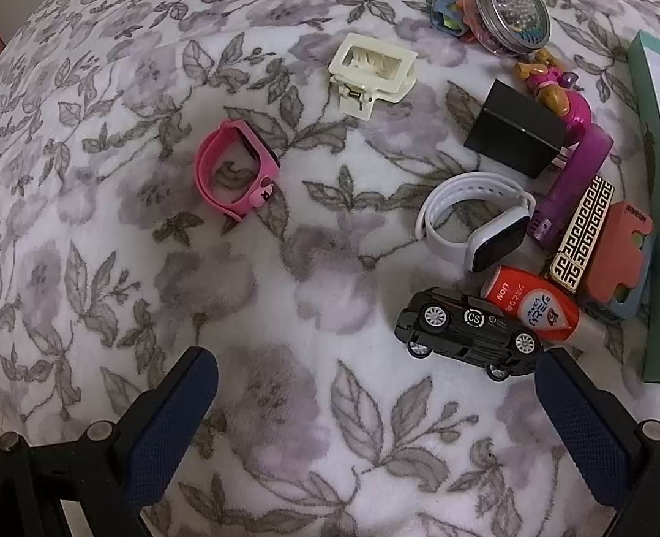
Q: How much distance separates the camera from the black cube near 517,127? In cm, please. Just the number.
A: 17.1
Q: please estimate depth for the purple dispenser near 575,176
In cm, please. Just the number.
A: 17.2
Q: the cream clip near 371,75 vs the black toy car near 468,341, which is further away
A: cream clip
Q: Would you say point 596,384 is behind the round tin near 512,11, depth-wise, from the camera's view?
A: nope
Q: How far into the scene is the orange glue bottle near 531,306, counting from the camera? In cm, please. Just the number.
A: 16.5
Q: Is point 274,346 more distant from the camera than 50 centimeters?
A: nope
